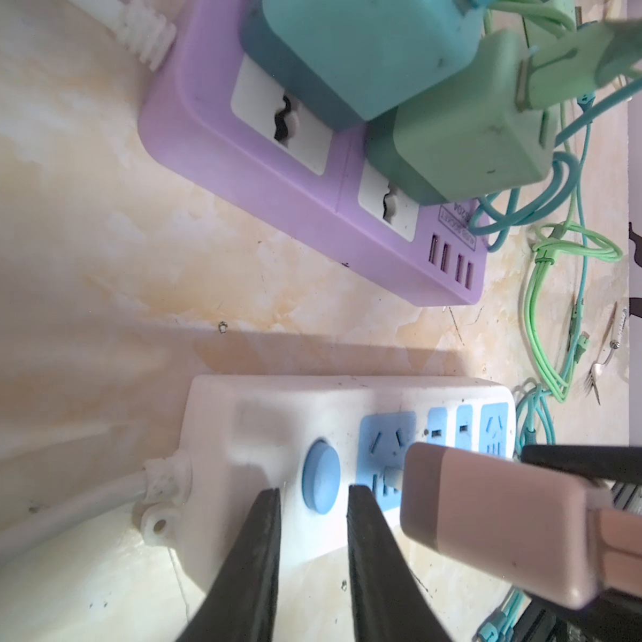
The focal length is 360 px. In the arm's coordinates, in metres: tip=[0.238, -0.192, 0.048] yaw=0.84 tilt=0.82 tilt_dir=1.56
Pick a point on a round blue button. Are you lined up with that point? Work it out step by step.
Round blue button: pixel (321, 478)
Where the gripper would land, going straight down: (281, 495)
Gap right in the image ≈ 0.013 m
Gap up in the image ≈ 0.002 m
Image right, in the arm's axes = (cos(yaw), sin(yaw)) = (cos(0.84), sin(0.84)) = (0.667, 0.745)
Image up, in the arm's axes = (-sin(yaw), cos(yaw)) = (-0.745, 0.667)
Move = gap right · image right + gap up · image up = 0.013 · (0.667, 0.745) + 0.002 · (-0.745, 0.667) = (0.007, 0.011) m
New position = tip + move = (0.238, -0.192) + (0.007, 0.011) = (0.245, -0.181) m
Distance to move = √(0.007² + 0.011²) = 0.013 m
Lined up (within 0.02 m)? 0.013 < 0.02, so yes
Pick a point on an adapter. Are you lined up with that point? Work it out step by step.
Adapter: pixel (353, 54)
Where the gripper would land, going straight down: (281, 495)
Gap right in the image ≈ 0.000 m
Gap up in the image ≈ 0.106 m
Image right, in the arm's axes = (cos(yaw), sin(yaw)) = (cos(0.84), sin(0.84)) = (0.667, 0.745)
Image up, in the arm's axes = (-sin(yaw), cos(yaw)) = (-0.745, 0.667)
Move = gap right · image right + gap up · image up = 0.000 · (0.667, 0.745) + 0.106 · (-0.745, 0.667) = (-0.079, 0.071) m
New position = tip + move = (0.238, -0.192) + (-0.079, 0.071) = (0.159, -0.121) m
Distance to move = √((-0.079)² + 0.071²) = 0.106 m
Lined up (within 0.02 m)? 0.106 ≥ 0.02, so no
